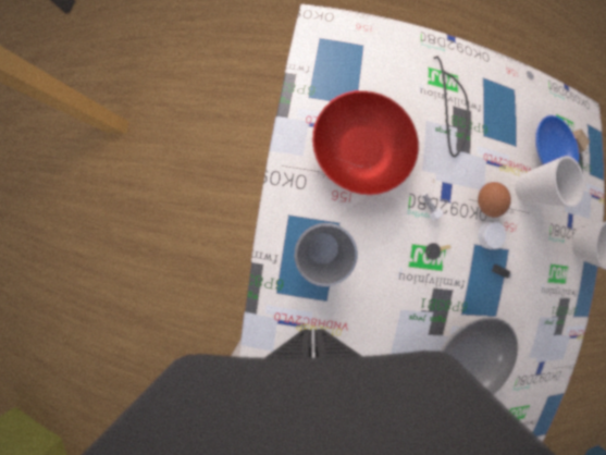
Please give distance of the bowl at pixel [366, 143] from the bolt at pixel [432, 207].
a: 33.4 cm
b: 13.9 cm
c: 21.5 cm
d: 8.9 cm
b
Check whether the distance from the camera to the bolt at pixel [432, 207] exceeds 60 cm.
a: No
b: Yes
a
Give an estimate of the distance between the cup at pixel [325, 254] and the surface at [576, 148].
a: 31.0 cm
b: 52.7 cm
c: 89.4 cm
b
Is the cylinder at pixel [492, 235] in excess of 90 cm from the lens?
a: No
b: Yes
a
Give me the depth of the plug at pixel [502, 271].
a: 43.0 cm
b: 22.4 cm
a
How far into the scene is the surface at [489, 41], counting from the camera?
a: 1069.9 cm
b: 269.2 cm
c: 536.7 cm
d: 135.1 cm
d
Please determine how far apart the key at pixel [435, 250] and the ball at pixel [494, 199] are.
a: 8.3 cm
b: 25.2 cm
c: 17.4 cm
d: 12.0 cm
d
